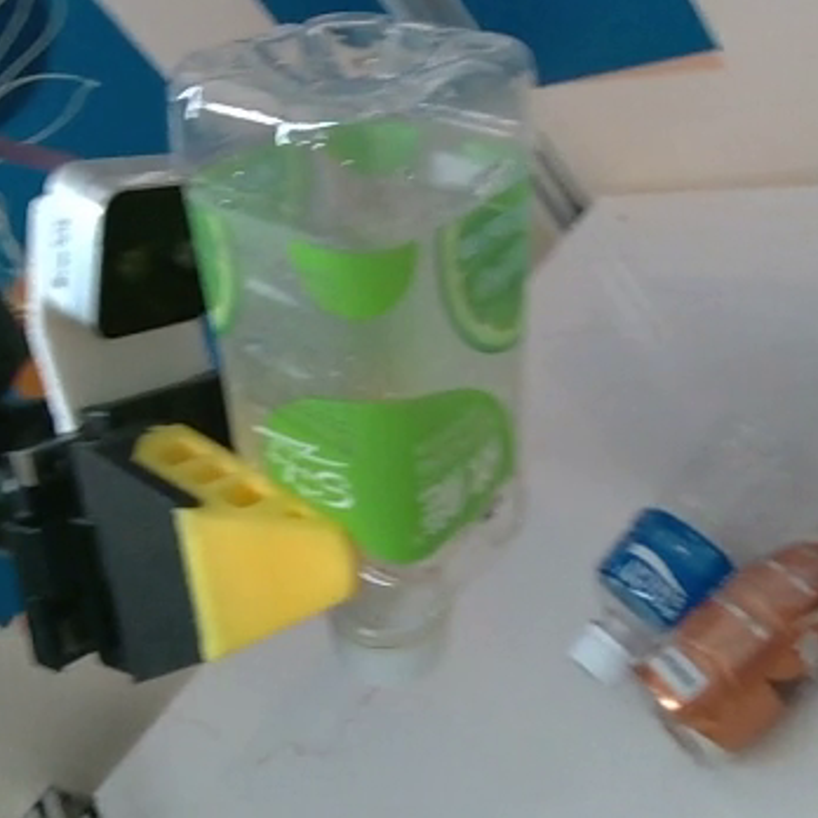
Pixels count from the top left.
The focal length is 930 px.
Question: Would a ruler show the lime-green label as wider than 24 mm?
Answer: Yes

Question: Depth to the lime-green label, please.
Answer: 187 mm

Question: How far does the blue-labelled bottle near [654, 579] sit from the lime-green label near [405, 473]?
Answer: 318 mm

